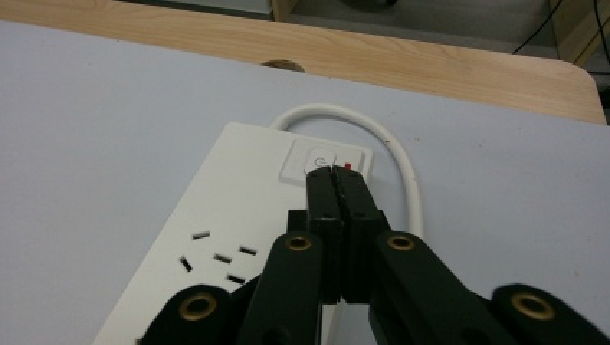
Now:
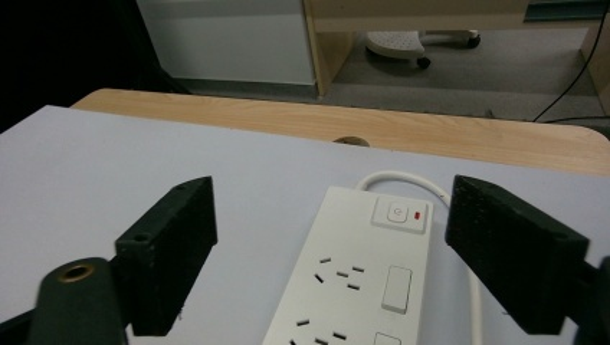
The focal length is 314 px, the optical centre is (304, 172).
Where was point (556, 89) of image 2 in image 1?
[519, 37]
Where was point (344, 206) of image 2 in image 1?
[245, 151]
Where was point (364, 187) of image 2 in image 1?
[284, 125]
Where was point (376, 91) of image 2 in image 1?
[338, 26]
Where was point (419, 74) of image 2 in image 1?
[385, 10]
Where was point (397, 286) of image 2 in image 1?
hidden
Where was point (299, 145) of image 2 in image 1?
[208, 66]
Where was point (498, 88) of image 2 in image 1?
[464, 32]
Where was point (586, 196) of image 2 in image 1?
[568, 147]
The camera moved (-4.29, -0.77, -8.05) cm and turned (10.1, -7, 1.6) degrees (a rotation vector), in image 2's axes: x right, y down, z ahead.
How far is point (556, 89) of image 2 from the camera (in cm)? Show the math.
Same point in image 1: (519, 37)
Lens distortion: small
With the camera's turn undone = (519, 37) rotated by (-10.1, 7, -1.6) degrees = (561, 83)
Disparity in y = 83 - 89 = -6 px, too small to triangulate
Depth ≈ 138.8 cm
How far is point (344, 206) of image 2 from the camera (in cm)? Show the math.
Same point in image 1: (245, 151)
Lens distortion: small
With the camera's turn undone = (245, 151) rotated by (-10.1, 7, -1.6) degrees = (284, 208)
Disparity in x = 284 - 344 = -60 px
Pixels from centre = 284 - 304 = -20 px
Depth = (focal length × move right - pixels from centre × move ahead) / disparity = (314 × (-4.29) - (-20) × (-8.05)) / (-60) = (-1347.06 - 161) / (-60) = -1508.06 / (-60) = 25.1 cm
